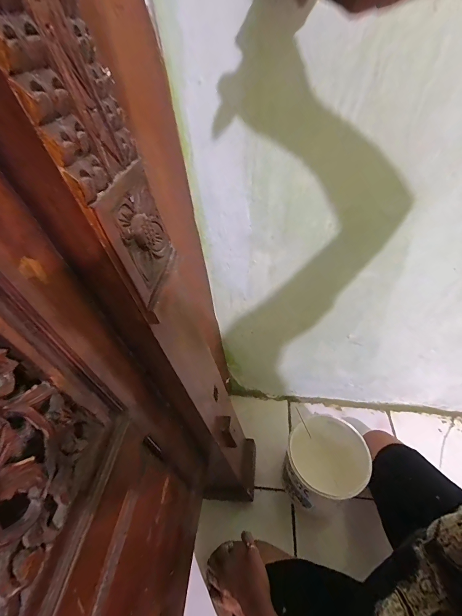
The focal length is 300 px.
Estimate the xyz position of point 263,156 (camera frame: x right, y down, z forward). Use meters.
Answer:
(0.051, -0.234, 0.463)

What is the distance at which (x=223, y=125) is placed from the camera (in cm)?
43.9

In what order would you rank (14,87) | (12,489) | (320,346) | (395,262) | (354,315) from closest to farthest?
(14,87) < (12,489) < (395,262) < (354,315) < (320,346)

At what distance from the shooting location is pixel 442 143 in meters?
0.430

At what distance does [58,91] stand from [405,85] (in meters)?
0.413

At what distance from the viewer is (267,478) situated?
859 mm

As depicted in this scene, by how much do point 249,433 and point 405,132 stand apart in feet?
2.691

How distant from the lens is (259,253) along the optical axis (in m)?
0.590

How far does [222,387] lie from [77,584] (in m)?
0.348

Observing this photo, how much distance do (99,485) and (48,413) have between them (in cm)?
10.2

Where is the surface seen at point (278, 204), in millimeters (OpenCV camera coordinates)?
(81, -178, 514)

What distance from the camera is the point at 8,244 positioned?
21.2cm

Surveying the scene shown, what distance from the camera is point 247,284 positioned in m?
0.650

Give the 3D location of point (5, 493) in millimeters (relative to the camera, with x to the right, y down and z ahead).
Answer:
(-158, 130, 210)

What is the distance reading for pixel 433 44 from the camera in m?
0.353

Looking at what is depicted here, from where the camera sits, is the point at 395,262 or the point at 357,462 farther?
the point at 357,462

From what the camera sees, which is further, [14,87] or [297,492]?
[297,492]

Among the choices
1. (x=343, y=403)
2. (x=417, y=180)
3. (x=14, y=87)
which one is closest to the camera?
(x=14, y=87)

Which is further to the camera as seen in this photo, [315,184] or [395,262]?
[395,262]

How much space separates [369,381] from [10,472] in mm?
850

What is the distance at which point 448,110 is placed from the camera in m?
0.402

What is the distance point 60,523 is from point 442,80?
633 mm

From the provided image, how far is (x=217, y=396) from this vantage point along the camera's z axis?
0.546m
